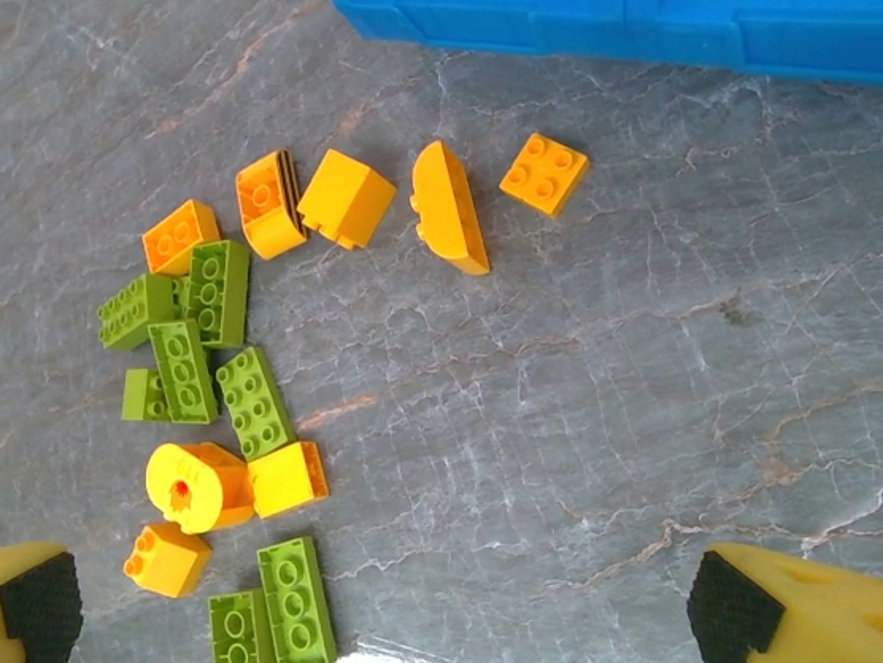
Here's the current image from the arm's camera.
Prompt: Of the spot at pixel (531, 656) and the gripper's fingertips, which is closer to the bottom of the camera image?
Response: The spot at pixel (531, 656) is closer to the bottom edge than the gripper's fingertips.

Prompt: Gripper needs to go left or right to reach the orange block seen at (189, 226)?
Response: For the orange block seen at (189, 226), it's left.

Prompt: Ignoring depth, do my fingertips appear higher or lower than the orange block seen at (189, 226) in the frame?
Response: In the frame, the fingertips appear lower than the orange block seen at (189, 226).

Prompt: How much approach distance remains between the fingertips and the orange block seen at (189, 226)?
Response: Roughly 0.320 m.

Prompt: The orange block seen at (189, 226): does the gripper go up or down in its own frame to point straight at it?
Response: It's down in the gripper's frame.

